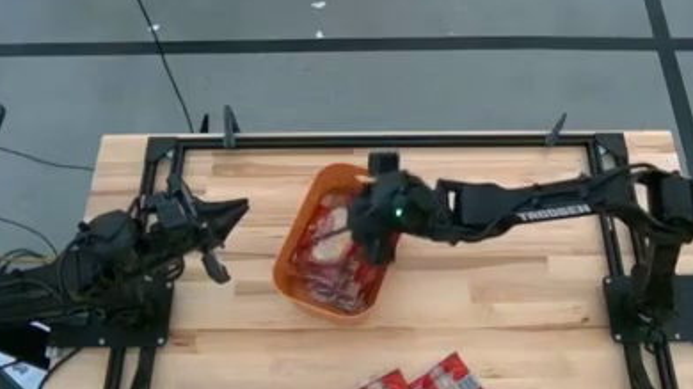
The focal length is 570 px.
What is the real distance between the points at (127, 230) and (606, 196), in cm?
62.2
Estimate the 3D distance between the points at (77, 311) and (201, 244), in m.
0.250
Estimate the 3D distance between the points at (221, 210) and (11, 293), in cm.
31.0
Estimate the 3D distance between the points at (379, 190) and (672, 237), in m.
0.375
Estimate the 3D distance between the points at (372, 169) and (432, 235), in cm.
14.1
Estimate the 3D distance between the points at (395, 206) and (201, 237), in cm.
29.9
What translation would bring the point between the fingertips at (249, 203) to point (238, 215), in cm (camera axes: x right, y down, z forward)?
-1.4, 1.9, -1.1
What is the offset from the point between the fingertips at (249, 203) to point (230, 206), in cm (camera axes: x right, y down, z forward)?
-2.8, 0.6, -0.7
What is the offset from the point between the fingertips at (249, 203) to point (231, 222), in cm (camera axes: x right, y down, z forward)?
-2.5, 3.0, -0.9
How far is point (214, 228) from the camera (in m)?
0.836
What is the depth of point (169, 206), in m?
0.789
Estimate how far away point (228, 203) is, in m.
0.865
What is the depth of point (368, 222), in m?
0.836
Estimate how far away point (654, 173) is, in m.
0.715
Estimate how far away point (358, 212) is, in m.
0.824
